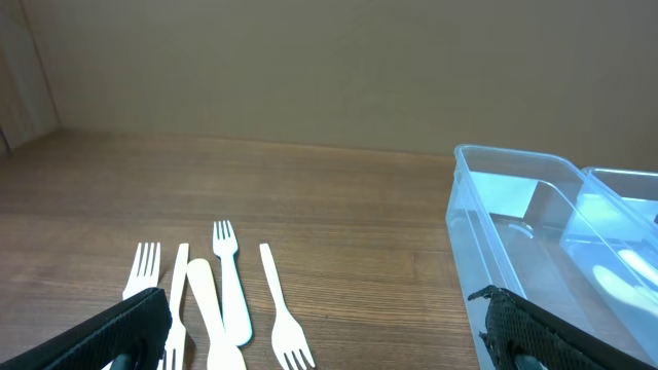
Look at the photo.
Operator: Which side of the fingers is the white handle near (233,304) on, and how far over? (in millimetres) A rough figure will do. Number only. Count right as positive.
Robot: -84
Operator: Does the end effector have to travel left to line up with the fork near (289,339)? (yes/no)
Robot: yes
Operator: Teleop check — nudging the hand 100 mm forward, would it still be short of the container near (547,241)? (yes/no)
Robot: yes
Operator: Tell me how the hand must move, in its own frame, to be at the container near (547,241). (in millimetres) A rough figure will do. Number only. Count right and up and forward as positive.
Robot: (269, -169, 268)
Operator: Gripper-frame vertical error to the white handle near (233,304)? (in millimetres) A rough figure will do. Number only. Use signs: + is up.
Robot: -150
